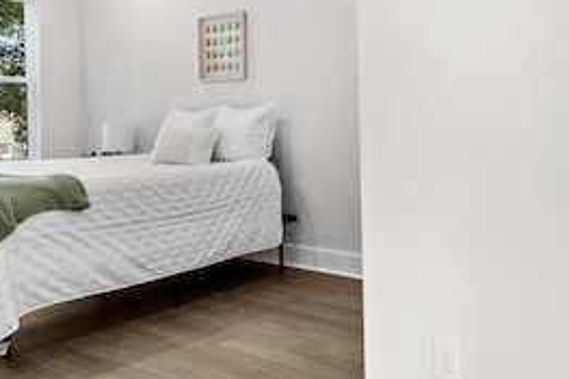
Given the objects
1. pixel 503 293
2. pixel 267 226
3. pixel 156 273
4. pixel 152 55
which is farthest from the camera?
pixel 152 55

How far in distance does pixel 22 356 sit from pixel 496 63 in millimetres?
2483

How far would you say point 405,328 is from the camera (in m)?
1.93

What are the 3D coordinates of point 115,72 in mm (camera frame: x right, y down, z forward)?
(-1436, -1042, 5712)

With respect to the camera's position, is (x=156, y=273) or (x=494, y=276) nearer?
(x=494, y=276)

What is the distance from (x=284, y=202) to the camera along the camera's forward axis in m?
4.55

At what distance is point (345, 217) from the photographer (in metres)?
4.20

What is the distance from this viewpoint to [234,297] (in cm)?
389

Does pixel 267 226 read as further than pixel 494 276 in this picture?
Yes

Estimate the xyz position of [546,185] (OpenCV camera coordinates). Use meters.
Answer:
(0.67, -0.01, 1.57)

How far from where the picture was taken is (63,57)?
591 cm

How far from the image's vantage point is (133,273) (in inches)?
137

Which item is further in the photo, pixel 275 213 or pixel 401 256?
pixel 275 213

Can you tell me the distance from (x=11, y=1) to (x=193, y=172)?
2.93 m

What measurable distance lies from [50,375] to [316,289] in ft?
5.23

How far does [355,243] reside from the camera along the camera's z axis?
4149 millimetres

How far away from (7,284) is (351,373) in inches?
58.9

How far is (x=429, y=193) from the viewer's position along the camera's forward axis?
1815mm

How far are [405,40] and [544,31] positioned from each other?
1.37 ft

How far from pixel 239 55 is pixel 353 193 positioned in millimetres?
1378

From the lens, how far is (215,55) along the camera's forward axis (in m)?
4.84

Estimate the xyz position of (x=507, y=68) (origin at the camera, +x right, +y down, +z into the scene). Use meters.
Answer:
(0.59, -0.32, 1.60)

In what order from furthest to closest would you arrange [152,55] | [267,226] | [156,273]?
1. [152,55]
2. [267,226]
3. [156,273]
